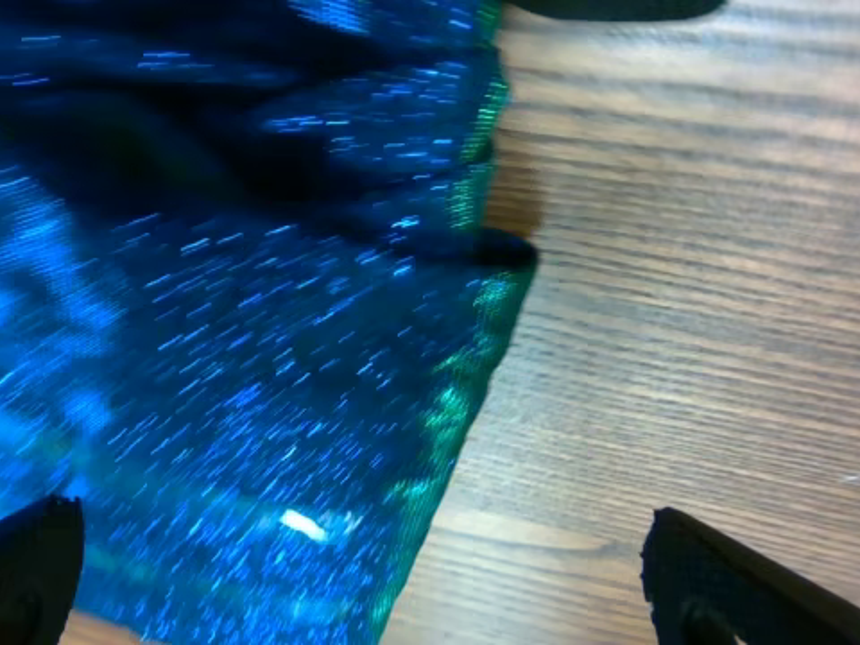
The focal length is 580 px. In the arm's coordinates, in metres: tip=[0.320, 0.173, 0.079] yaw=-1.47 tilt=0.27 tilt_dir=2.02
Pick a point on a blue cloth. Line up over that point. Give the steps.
Blue cloth: pixel (140, 194)
Spot straight below the gripper: (409, 375)
Gap right in the image ≈ -0.060 m
Gap up in the image ≈ 0.037 m
Image right, in the arm's axes = (cos(yaw), sin(yaw)) = (cos(-1.47), sin(-1.47)) = (0.101, -0.995)
Image up, in the arm's axes = (-sin(yaw), cos(yaw)) = (0.995, 0.101)
Move = gap right × image right + gap up × image up = -0.060 × (0.101, -0.995) + 0.037 × (0.995, 0.101) = (0.031, 0.063) m
Target = tip + move = (0.320, 0.173) + (0.031, 0.063) = (0.351, 0.236) m
Length of the move = √(0.031² + 0.063²) = 0.070 m
Lined up already (within 0.02 m)? 0.070 ≥ 0.02, so no
